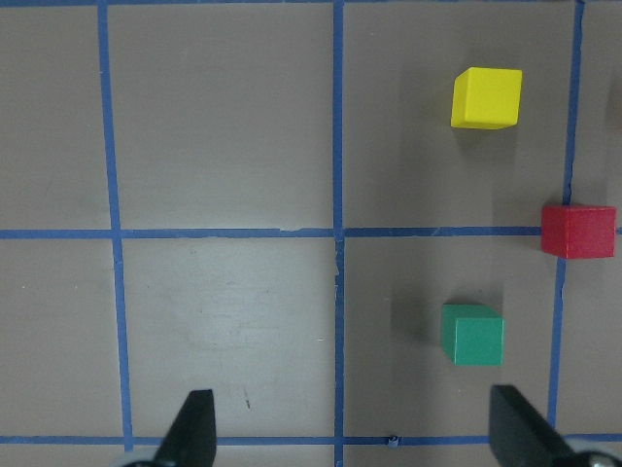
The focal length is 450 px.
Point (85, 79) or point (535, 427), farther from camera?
point (85, 79)
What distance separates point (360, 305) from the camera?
49.2cm
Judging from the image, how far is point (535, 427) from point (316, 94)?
40.1cm
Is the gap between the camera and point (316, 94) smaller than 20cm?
nope
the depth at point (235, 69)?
46.0cm
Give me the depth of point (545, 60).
45.9cm
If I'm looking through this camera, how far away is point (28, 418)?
50.9cm
